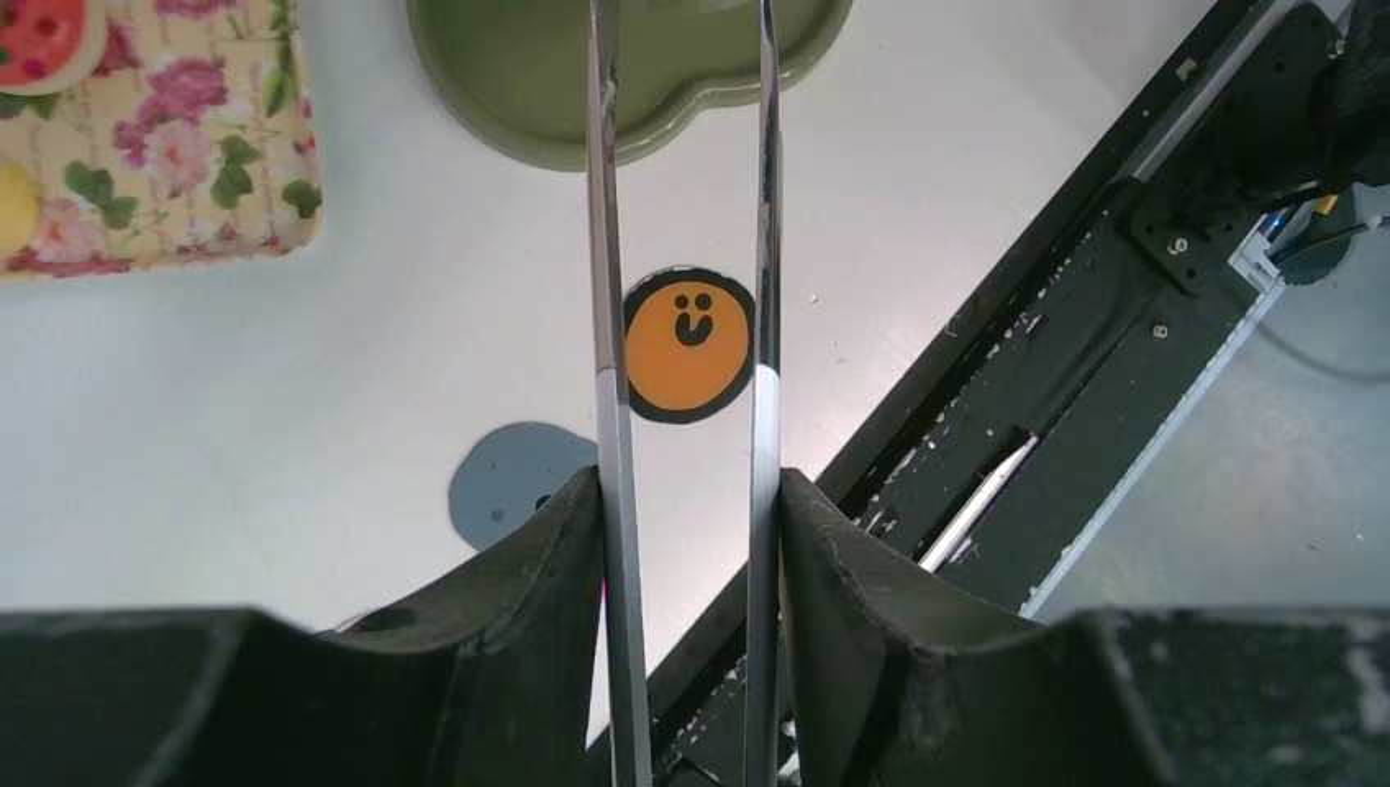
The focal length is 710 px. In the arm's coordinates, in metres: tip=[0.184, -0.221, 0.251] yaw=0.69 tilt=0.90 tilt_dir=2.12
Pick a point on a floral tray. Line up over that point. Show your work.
Floral tray: pixel (166, 154)
Spot straight below the gripper: (622, 430)
Error right in the image ≈ -0.227 m
Error up in the image ≈ 0.140 m
Image right, in the arm's axes = (cos(yaw), sin(yaw)) = (cos(0.69), sin(0.69)) = (0.771, 0.637)
Image up, in the arm's axes = (-sin(yaw), cos(yaw)) = (-0.637, 0.771)
Move = error right × image right + error up × image up = -0.227 × (0.771, 0.637) + 0.140 × (-0.637, 0.771) = (-0.264, -0.037) m
Goal = tip + move = (0.184, -0.221) + (-0.264, -0.037) = (-0.080, -0.258) m
Length of the move = √((-0.264)² + (-0.037)²) = 0.267 m
Lined up before the move (within 0.02 m)? 0.267 ≥ 0.02, so no
